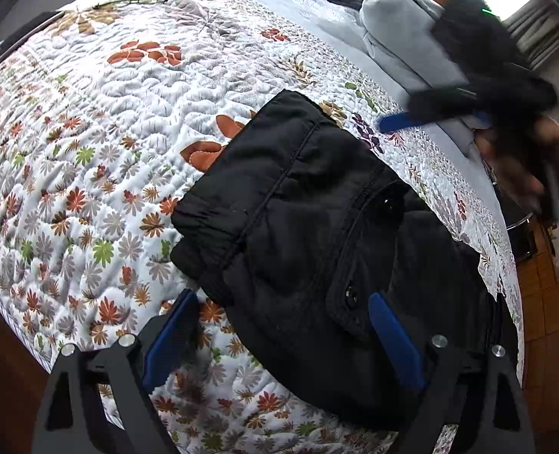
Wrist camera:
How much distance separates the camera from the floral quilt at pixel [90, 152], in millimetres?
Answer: Around 106 millimetres.
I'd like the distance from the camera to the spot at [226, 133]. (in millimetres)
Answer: Close to 170 millimetres.
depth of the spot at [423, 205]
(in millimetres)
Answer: I'd say 200 millimetres.
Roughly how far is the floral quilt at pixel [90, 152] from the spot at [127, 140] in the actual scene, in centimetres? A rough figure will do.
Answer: Somewhere around 3 centimetres.
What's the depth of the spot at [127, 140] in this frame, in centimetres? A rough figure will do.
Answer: Somewhere near 12 centimetres.
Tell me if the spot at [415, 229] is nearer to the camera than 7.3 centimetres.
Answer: No
